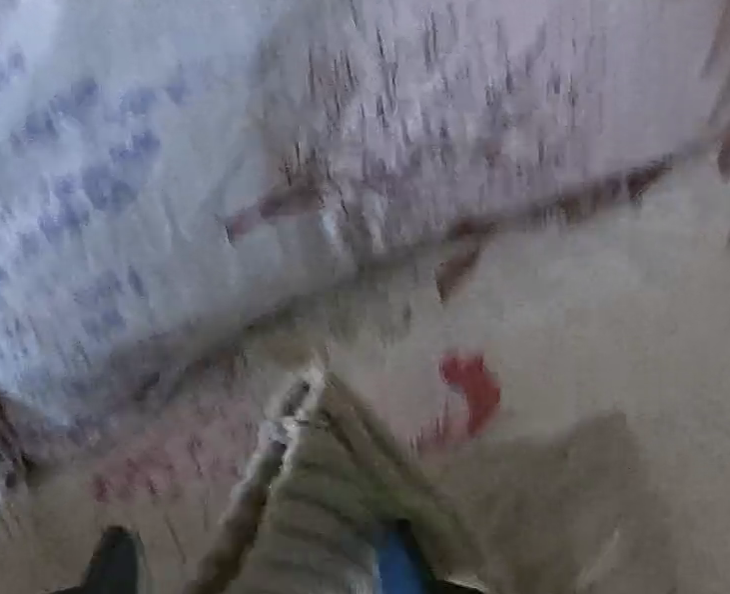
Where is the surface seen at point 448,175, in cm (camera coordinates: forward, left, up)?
(20.6, -2.9, 4.1)

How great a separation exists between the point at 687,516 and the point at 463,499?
63 mm

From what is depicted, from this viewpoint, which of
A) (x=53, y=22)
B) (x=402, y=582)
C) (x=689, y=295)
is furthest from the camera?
(x=689, y=295)

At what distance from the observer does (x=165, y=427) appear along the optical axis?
23.9 cm

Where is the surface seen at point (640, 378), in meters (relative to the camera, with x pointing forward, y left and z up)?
(0.174, -0.085, -0.022)

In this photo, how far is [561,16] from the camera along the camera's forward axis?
17.4cm

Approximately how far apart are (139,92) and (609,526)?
17.4cm

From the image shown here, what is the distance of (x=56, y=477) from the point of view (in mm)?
229

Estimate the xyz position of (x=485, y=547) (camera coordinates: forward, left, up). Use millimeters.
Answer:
(131, -29, -56)

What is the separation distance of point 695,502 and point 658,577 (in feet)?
0.114

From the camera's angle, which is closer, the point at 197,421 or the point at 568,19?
the point at 568,19

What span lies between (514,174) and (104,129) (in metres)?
0.137

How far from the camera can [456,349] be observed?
0.687 feet

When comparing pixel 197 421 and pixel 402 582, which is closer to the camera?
pixel 402 582

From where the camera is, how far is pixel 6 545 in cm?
20.7

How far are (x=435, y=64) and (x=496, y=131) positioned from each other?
0.101ft

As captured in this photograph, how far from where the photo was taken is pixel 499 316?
0.212 metres

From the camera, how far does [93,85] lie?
169 millimetres

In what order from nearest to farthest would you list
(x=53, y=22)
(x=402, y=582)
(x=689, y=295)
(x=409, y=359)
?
(x=402, y=582)
(x=53, y=22)
(x=689, y=295)
(x=409, y=359)

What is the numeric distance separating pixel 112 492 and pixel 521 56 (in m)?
0.212

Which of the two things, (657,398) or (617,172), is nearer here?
(657,398)

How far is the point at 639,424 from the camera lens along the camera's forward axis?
16.4cm

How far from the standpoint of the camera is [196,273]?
212mm
